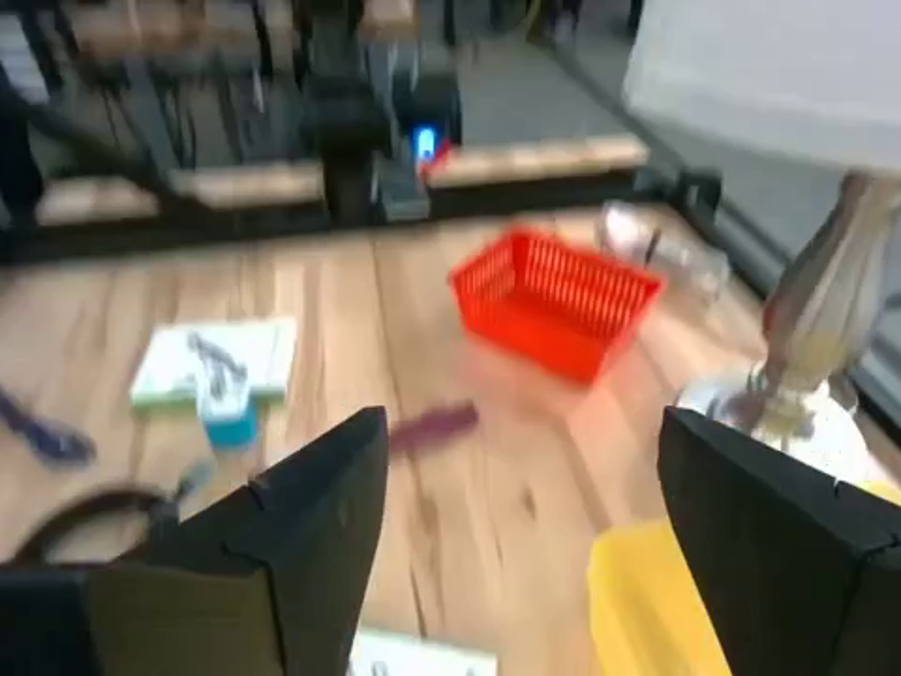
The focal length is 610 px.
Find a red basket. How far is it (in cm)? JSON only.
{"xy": [556, 299], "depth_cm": 56.9}
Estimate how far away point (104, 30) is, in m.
1.413
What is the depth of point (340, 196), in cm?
64.8
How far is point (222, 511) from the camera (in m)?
0.067
